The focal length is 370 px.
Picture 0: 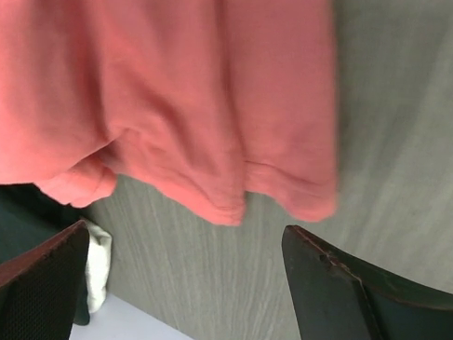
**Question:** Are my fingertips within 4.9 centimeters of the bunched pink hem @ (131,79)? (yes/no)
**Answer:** No

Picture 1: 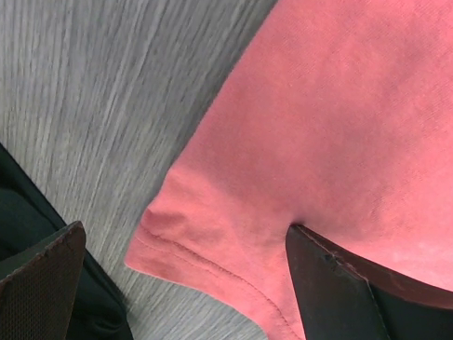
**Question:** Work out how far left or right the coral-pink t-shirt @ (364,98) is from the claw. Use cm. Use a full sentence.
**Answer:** The left-right offset of the coral-pink t-shirt @ (364,98) with respect to the end effector is 5.6 centimeters to the right.

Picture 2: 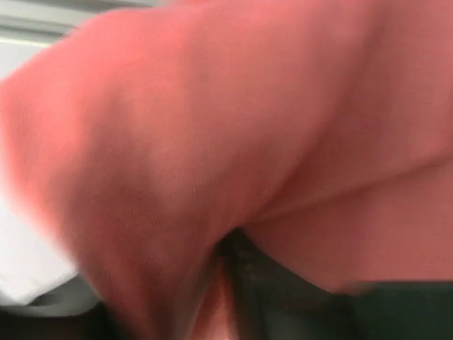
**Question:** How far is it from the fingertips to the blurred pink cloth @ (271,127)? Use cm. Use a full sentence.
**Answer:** The blurred pink cloth @ (271,127) is located 5.8 centimeters from the end effector's fingertips.

